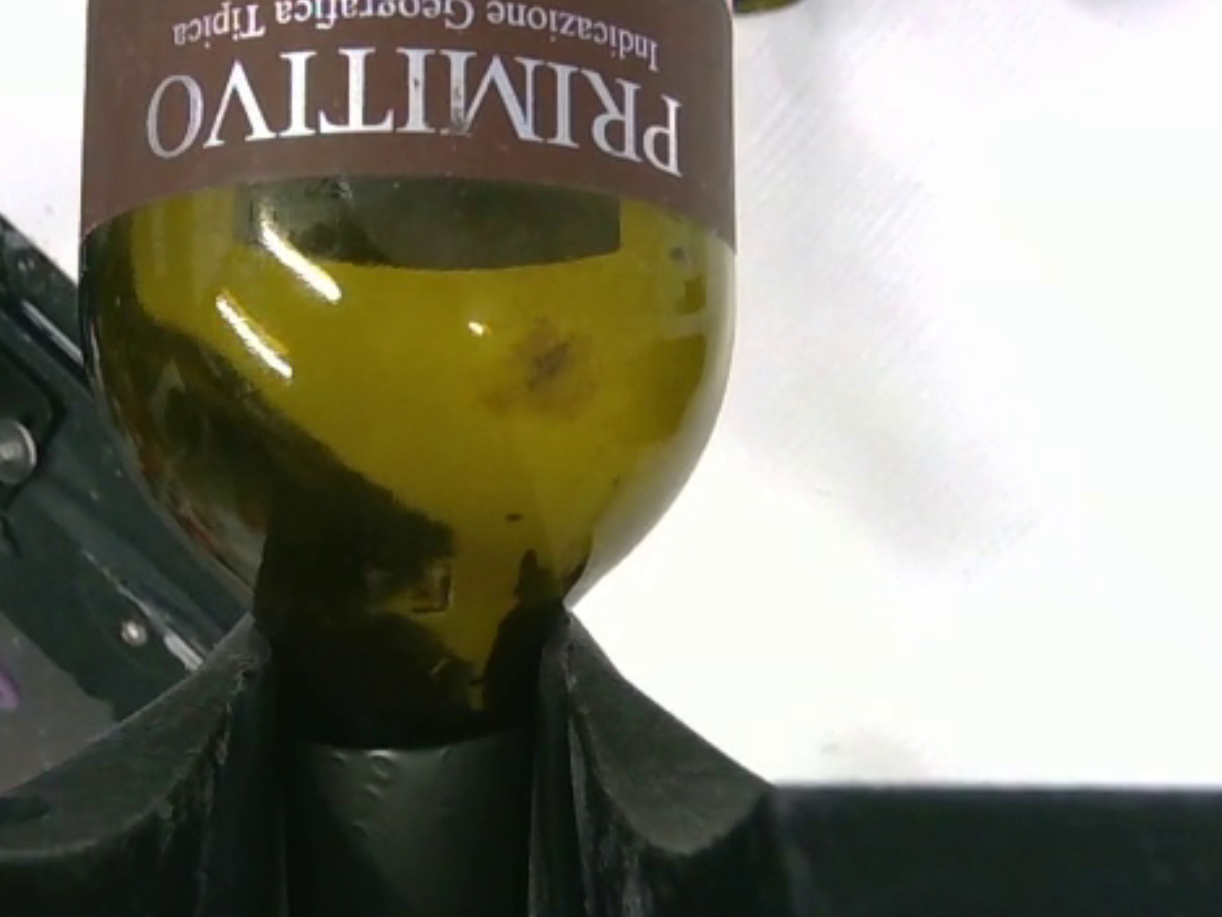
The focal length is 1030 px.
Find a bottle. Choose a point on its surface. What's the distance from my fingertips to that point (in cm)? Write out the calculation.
Where the fingertips would meet: pixel (421, 612), depth: about 14.9 cm
Bottle: pixel (407, 209), depth: about 8.5 cm
Ahead = object depth - fingertip depth = 8.5 - 14.9 = -6.4 cm
Right of the fingertips: about 0.2 cm
Down from the fingertips: about -4.2 cm
Straight-line distance = sqrt(ahead^2 + right^2 + down^2) = sqrt((-6.4)^2 + 0.2^2 + (-4.2)^2) = 7.7 cm
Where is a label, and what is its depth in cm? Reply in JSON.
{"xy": [379, 9], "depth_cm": 8.3}
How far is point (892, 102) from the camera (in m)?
0.319
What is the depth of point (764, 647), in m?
0.368
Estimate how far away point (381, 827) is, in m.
0.101
